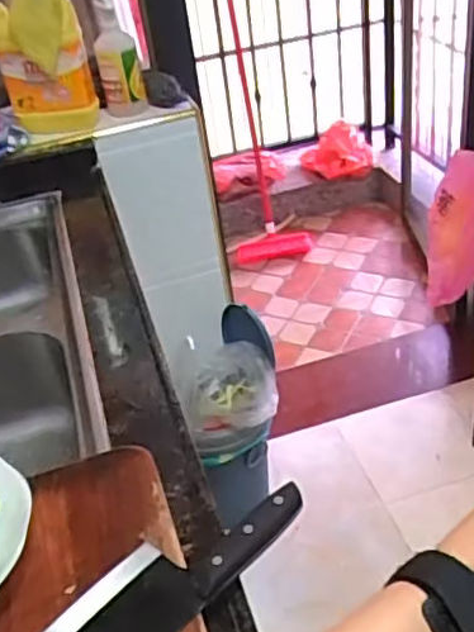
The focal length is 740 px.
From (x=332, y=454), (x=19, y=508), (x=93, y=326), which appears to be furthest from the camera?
(x=332, y=454)

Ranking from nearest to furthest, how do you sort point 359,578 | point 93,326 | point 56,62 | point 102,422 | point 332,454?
1. point 102,422
2. point 93,326
3. point 56,62
4. point 359,578
5. point 332,454

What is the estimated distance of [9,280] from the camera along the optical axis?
1.362 metres

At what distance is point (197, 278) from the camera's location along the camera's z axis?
5.002ft

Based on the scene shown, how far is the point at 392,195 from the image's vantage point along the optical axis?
2.835m

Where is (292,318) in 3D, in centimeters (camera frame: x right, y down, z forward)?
(17.4, 0.8, 231.4)

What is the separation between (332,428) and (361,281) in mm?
740

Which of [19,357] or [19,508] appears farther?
[19,357]

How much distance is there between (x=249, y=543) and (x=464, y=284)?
3.326ft

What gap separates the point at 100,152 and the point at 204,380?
0.510 m

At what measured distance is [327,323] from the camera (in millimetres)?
2283

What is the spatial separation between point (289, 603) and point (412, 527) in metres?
0.343

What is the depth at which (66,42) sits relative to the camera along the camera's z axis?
132.8cm

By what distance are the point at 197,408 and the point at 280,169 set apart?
1587 millimetres

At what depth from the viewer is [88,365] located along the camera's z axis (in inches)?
35.07

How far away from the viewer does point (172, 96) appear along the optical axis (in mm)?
1425

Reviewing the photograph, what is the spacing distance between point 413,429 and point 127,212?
87.0 centimetres

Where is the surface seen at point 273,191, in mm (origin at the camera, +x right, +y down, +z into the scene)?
(143, -489, 2902)

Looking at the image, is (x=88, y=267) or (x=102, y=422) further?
(x=88, y=267)

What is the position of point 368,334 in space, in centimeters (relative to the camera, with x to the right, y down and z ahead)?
(39.1, 5.7, 218.4)

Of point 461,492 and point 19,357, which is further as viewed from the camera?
point 461,492

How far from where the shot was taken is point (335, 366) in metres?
2.099

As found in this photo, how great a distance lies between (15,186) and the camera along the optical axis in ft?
4.356
